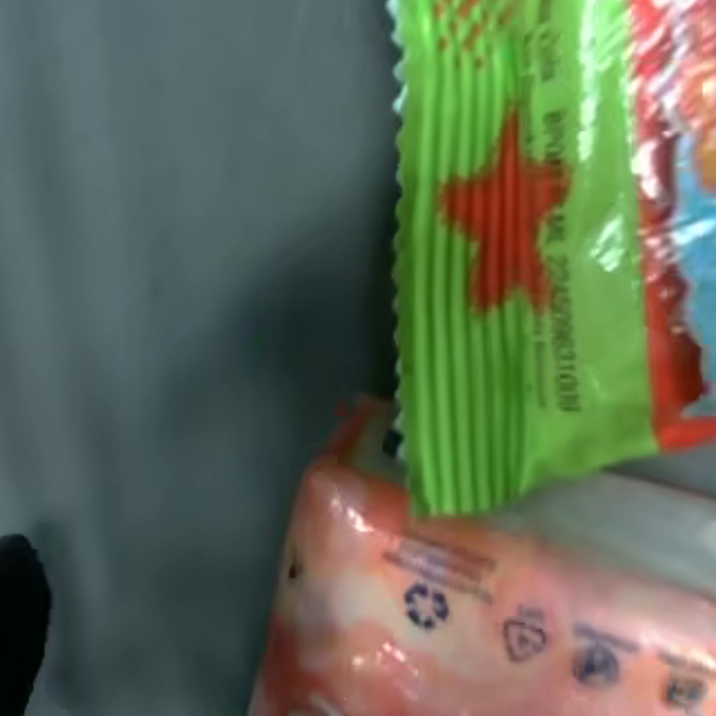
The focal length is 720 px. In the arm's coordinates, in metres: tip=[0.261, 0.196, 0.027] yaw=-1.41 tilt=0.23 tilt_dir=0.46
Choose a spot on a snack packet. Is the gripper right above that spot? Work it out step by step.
Snack packet: pixel (510, 207)
Where the gripper would land: (412, 575)
Offset right in the image: about 0.010 m
Offset up in the image: about 0.049 m
Image right, in the arm's axes = (cos(yaw), sin(yaw)) = (cos(-1.41), sin(-1.41)) = (0.160, -0.987)
Image up, in the arm's axes = (-sin(yaw), cos(yaw)) = (0.987, 0.160)
Move = offset right * image right + offset up * image up = 0.010 * (0.160, -0.987) + 0.049 * (0.987, 0.160) = (0.050, -0.002) m
Target = tip + move = (0.261, 0.196) + (0.050, -0.002) = (0.311, 0.194) m
Distance to move = sqrt(0.050^2 + (-0.002)^2) = 0.050 m
Lined up (within 0.02 m)? 0.050 >= 0.02, so no
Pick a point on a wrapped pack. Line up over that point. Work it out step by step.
Wrapped pack: pixel (530, 608)
Where the gripper would land: (412, 575)
Offset right in the image: about 0.014 m
Offset up in the image: about 0.010 m, ignoring height (the point only appears below the landing spot because of the viewpoint)
Image right, in the arm's axes = (cos(yaw), sin(yaw)) = (cos(-1.41), sin(-1.41)) = (0.160, -0.987)
Image up, in the arm's axes = (-sin(yaw), cos(yaw)) = (0.987, 0.160)
Move = offset right * image right + offset up * image up = 0.014 * (0.160, -0.987) + 0.010 * (0.987, 0.160) = (0.012, -0.012) m
Target = tip + move = (0.261, 0.196) + (0.012, -0.012) = (0.273, 0.184) m
Distance to move = sqrt(0.012^2 + (-0.012)^2) = 0.017 m
Lined up before the move (within 0.02 m)? 0.017 < 0.02, so yes
